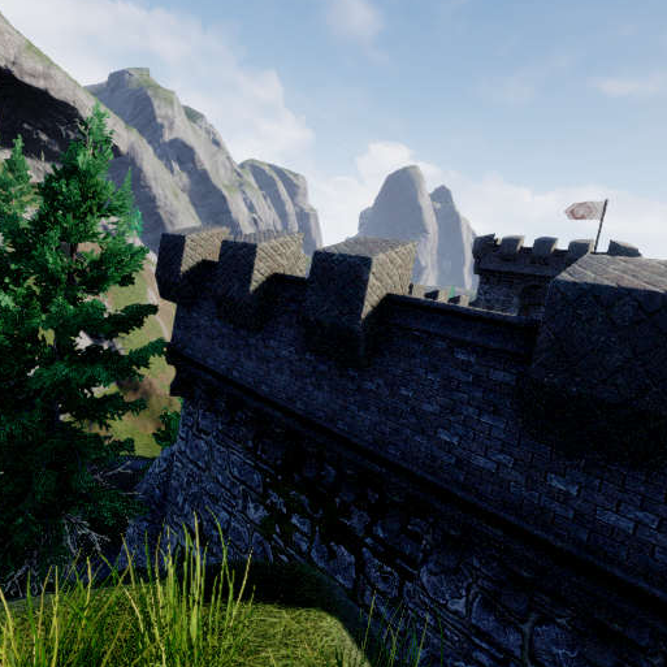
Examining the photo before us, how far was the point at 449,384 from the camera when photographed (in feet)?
20.0

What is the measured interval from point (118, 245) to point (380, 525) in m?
8.13

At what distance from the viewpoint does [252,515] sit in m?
9.71

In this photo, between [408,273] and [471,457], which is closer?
[471,457]

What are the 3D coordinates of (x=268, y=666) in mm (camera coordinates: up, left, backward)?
(-2296, 448, -2986)

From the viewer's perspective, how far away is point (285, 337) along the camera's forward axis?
8.50m

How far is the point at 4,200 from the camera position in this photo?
47.6 meters

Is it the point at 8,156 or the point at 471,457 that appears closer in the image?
the point at 471,457

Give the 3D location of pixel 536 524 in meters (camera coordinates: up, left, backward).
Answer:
(-2.36, -2.52, -5.24)

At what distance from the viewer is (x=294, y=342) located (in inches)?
328

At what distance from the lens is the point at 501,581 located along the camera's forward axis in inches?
236

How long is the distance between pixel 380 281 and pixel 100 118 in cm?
790

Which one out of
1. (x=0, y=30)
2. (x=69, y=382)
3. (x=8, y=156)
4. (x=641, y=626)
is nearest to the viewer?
(x=641, y=626)

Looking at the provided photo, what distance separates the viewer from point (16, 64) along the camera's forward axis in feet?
209

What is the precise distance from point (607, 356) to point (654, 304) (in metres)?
0.66

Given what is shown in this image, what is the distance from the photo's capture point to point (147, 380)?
50.9 meters

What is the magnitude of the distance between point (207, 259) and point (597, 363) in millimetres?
9069

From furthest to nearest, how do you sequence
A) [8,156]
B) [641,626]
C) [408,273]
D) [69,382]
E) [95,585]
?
[8,156] → [69,382] → [408,273] → [641,626] → [95,585]

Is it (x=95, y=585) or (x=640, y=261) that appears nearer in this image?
(x=95, y=585)

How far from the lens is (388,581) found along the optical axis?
7.23 meters

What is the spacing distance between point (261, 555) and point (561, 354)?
786cm

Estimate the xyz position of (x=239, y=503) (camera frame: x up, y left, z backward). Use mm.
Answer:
(-4009, 2210, -10047)

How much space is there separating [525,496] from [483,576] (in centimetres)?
170
